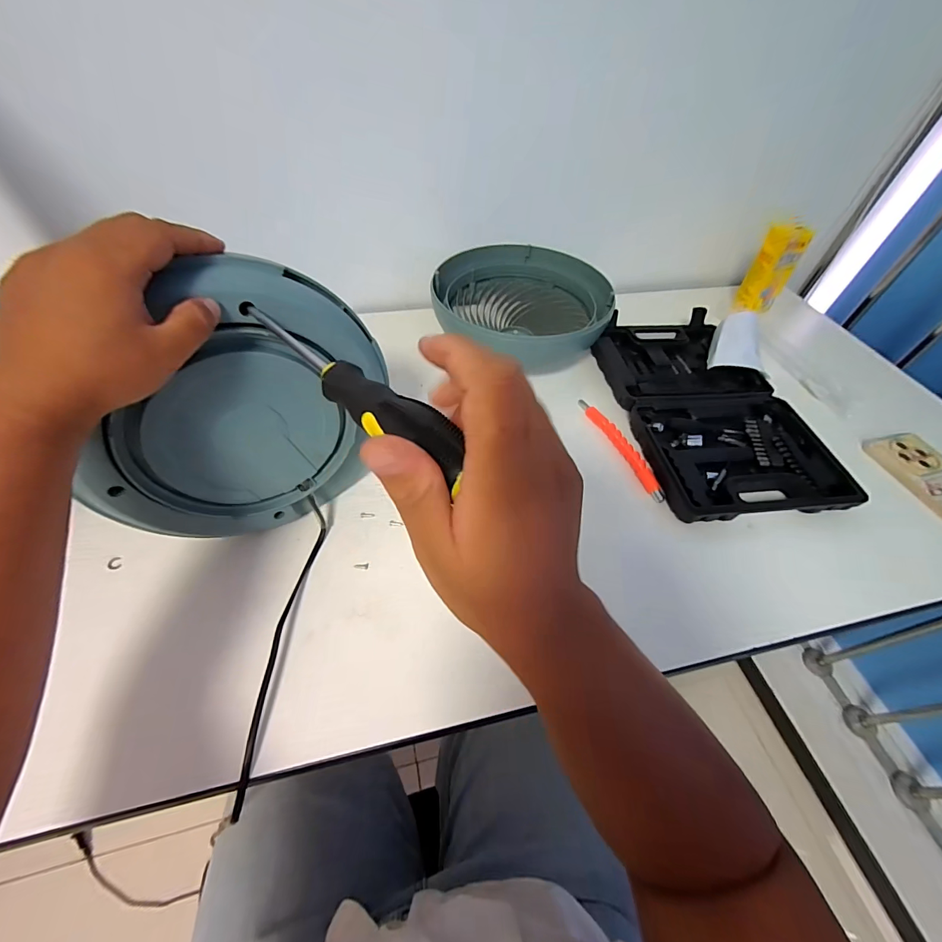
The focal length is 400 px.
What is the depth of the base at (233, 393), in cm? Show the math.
Endpoints: (292, 269), (188, 537)
Actual size ~ 22.8 cm
Size in pixels = sqrt((292 - 188)**2 + (537 - 269)**2) = 287 px
Depth = focal length * actual size / size in pixels = 400 * 22.8 / 287 = 31.8 cm
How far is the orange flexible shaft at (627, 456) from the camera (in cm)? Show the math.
Endpoints: (582, 400), (663, 500)
Actual size ~ 15.6 cm
Size in pixels = sqrt((663 - 582)**2 + (500 - 400)**2) = 129 px
Depth = focal length * actual size / size in pixels = 400 * 15.6 / 129 = 48.4 cm
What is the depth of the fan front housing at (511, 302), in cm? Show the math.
Endpoints: (433, 309), (615, 309)
Actual size ~ 26.9 cm
Size in pixels = 615 - 433 = 182 px
Depth = focal length * actual size / size in pixels = 400 * 26.9 / 182 = 59.1 cm
